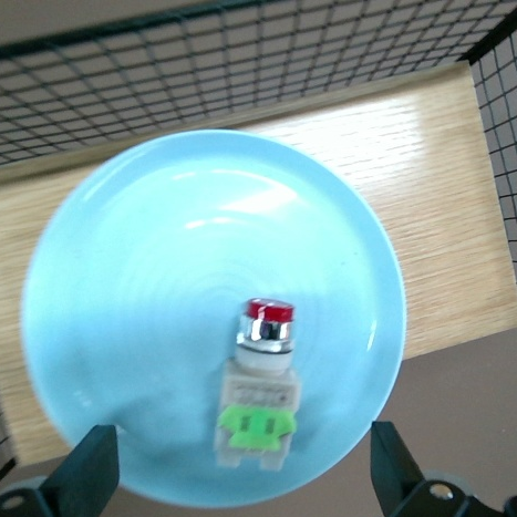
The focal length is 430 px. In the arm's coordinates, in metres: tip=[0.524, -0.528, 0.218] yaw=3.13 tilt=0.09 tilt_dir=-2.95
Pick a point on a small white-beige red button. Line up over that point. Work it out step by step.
Small white-beige red button: pixel (261, 382)
Where the gripper would land: (244, 399)
Error right in the picture ≈ 0.008 m
Error up in the picture ≈ 0.008 m
Picture right, in the arm's axes = (cos(yaw), sin(yaw)) = (cos(3.13), sin(3.13)) = (-1.000, 0.012)
Picture up, in the arm's axes = (-sin(yaw), cos(yaw)) = (-0.012, -1.000)
Move = error right × picture right + error up × picture up = 0.008 × (-1.000, 0.012) + 0.008 × (-0.012, -1.000) = (-0.008, -0.008) m
New position = tip + move = (0.524, -0.528) + (-0.008, -0.008) = (0.516, -0.536) m
Distance to move = √((-0.008)² + (-0.008)²) = 0.011 m
Lined up before the move (within 0.02 m)? 0.011 < 0.02, so yes
